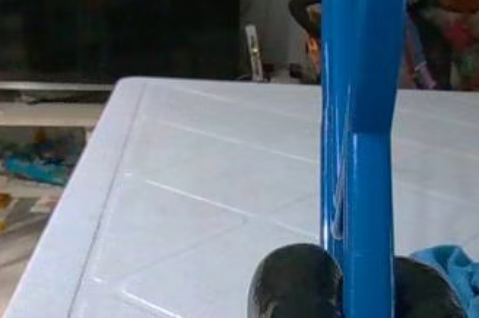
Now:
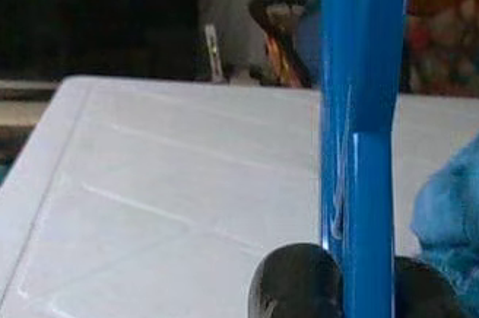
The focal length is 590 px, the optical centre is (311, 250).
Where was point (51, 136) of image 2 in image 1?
[112, 133]
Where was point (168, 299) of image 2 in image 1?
[232, 285]
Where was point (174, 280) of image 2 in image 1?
[236, 267]
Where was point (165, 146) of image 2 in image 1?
[219, 142]
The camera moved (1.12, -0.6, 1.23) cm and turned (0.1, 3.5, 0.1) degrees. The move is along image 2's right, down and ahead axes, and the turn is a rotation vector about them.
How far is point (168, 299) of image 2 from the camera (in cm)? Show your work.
In image 1: (232, 285)
Lens distortion: small
Without the rotation = (232, 285) rotated by (-0.1, -3.5, -0.1) degrees = (195, 287)
Disparity in x = 195 − 168 = 27 px
Pixels from centre = 195 − 311 = -116 px
Depth = (focal length × move right − pixels from centre × move ahead) / disparity = (590 × 1.12 − (-116) × 1.23) / 27 = (660.8 − (-142.68)) / 27 = 803.48 / 27 = 29.8 cm
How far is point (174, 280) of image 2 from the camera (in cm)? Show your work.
In image 1: (236, 267)
Lens distortion: small
Without the rotation = (236, 267) rotated by (-0.1, -3.5, -0.1) degrees = (199, 268)
Disparity in x = 199 − 174 = 25 px
Pixels from centre = 199 − 311 = -112 px
Depth = (focal length × move right − pixels from centre × move ahead) / disparity = (590 × 1.12 − (-112) × 1.23) / 25 = (660.8 − (-137.76)) / 25 = 798.56 / 25 = 31.9 cm
